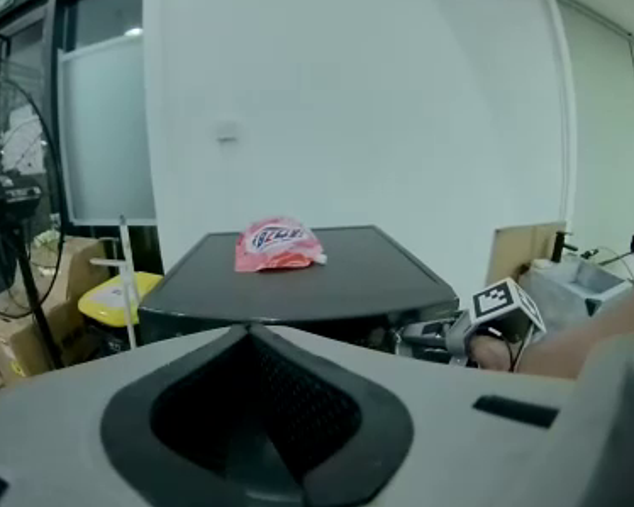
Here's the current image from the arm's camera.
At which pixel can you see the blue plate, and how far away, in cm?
I don't see any blue plate in this image.

Find the bag and give the pixel.
[275, 248]

